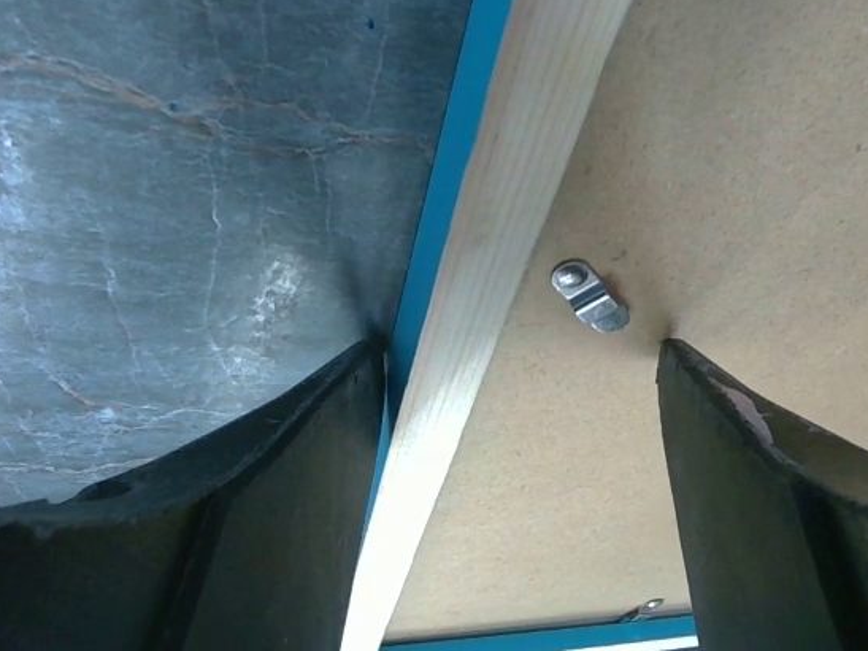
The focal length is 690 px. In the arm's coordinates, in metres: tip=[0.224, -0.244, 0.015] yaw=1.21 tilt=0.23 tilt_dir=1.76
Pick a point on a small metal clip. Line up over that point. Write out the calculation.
Small metal clip: pixel (578, 285)
Where the gripper would land: (516, 353)
Error right in the picture: about 0.013 m
Error up in the picture: about 0.020 m
Picture right, in the arm's axes = (cos(yaw), sin(yaw)) = (cos(1.21), sin(1.21)) = (0.353, 0.936)
Picture up, in the arm's axes = (-sin(yaw), cos(yaw)) = (-0.936, 0.353)
Move = error right * picture right + error up * picture up = 0.013 * (0.353, 0.936) + 0.020 * (-0.936, 0.353) = (-0.014, 0.019) m
Goal = tip + move = (0.224, -0.244) + (-0.014, 0.019) = (0.210, -0.225) m
Distance to move = sqrt((-0.014)^2 + 0.019^2) = 0.024 m
Lined up to begin with (within 0.02 m)? 0.024 >= 0.02, so no
